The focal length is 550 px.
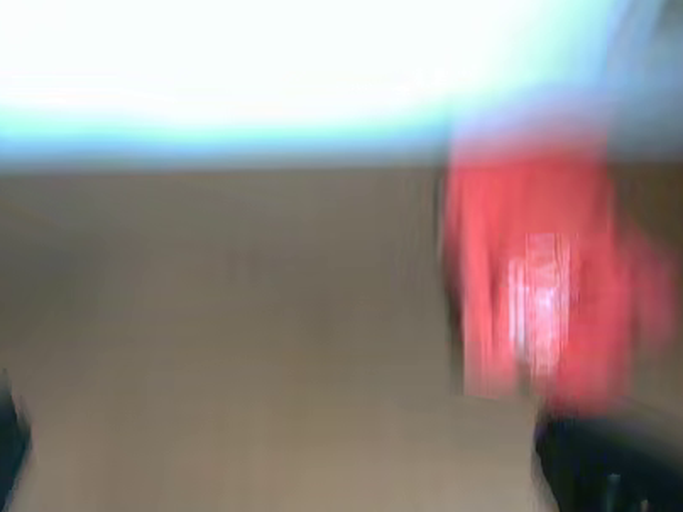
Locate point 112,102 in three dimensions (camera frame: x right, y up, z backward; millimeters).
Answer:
(-324, 218, -745)

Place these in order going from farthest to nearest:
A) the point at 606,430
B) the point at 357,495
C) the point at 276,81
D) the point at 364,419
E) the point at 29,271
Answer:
the point at 276,81
the point at 29,271
the point at 364,419
the point at 357,495
the point at 606,430

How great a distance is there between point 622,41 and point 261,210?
0.488m

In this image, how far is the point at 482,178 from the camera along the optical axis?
2.248 feet

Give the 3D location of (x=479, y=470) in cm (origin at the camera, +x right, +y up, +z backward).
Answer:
(13.0, -20.6, -54.0)

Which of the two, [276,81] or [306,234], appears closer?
[306,234]

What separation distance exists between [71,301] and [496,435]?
0.493 metres

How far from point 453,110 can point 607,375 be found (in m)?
0.401

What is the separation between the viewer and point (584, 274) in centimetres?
60.7

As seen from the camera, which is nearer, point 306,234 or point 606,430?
point 606,430

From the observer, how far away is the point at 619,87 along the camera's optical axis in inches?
30.49

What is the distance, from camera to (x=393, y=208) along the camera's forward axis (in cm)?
70.6

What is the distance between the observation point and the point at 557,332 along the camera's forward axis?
23.35 inches

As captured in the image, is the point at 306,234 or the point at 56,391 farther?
the point at 306,234

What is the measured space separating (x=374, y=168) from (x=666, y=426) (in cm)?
43.0

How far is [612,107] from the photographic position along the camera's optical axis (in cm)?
80.3

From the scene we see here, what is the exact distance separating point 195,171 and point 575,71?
0.514 meters

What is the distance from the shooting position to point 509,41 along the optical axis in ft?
2.306

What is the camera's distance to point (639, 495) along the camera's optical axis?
69mm

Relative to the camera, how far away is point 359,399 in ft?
1.882

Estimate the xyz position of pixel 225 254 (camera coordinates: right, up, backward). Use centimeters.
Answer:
(-14.3, 0.2, -66.4)

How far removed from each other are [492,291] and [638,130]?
361 mm

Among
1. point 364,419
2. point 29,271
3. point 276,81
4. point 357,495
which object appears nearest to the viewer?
point 357,495
